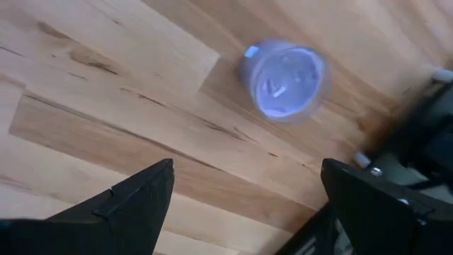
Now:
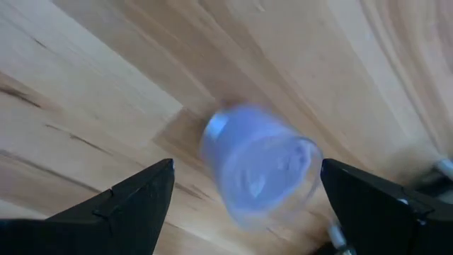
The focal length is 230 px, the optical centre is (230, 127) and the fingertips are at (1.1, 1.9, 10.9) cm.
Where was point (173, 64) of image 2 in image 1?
[209, 21]
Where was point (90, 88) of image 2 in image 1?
[151, 52]
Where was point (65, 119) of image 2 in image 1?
[135, 81]
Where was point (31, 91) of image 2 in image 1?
[111, 61]
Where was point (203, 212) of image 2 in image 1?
[248, 152]
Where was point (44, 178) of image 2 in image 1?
[119, 137]
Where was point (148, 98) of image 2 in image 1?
[193, 53]
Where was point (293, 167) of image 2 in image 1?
[308, 81]
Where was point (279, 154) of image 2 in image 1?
[295, 68]
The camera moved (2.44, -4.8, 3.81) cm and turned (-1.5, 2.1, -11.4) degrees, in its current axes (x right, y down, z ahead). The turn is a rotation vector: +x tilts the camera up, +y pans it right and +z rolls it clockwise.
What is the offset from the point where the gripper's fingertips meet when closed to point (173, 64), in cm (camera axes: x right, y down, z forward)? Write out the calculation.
Same point in image 1: (209, 21)
Lens distortion: small
With the camera's turn undone = (209, 21) rotated by (1.5, -2.1, 11.4) degrees = (223, 10)
Parallax in y = 10 − 64 = -54 px
Pixels from centre = 10 − 127 = -117 px
Depth = (focal length × move down − pixels from centre × move ahead) ÷ parallax = (230 × (-4.8) − (-117) × 3.81) ÷ (-54) = (-1104 − (-445.77)) ÷ (-54) = -658.23 ÷ (-54) = 12.2 cm
Right of the camera = (x − centre x) × depth ÷ focal length = (173 − 230) × 12.2 ÷ 230 = -3.0 cm
Down from the camera = (y − centre y) × depth ÷ focal length = (64 − 127) × 12.2 ÷ 230 = -3.3 cm
Offset = (right, down, depth) − fingertips = (-3.0, -3.3, 12.2) − (1.1, 1.9, 10.9) = (-4.1, -5.2, 1.3) cm
Is that point where the fingertips would close? no
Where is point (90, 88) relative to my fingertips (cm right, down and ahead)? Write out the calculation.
Same point in image 1: (151, 52)
Lens distortion: small
With the camera's turn undone = (151, 52) rotated by (1.5, -2.1, 11.4) degrees = (158, 29)
Parallax in x = 158 − 90 = 68 px
Pixels from centre = 158 − 230 = -72 px
Depth = (focal length × move right − pixels from centre × move ahead) ÷ parallax = (230 × 2.44 − (-72) × 3.81) ÷ 68 = (561.2 − (-274.32)) ÷ 68 = 835.52 ÷ 68 = 12.3 cm
Right of the camera = (x − centre x) × depth ÷ focal length = (90 − 230) × 12.3 ÷ 230 = -7.5 cm
Down from the camera = (y − centre y) × depth ÷ focal length = (88 − 127) × 12.3 ÷ 230 = -2.1 cm
Offset = (right, down, depth) − fingertips = (-7.5, -2.1, 12.3) − (1.1, 1.9, 10.9) = (-8.6, -4.0, 1.4) cm
Is that point where the fingertips would close? no
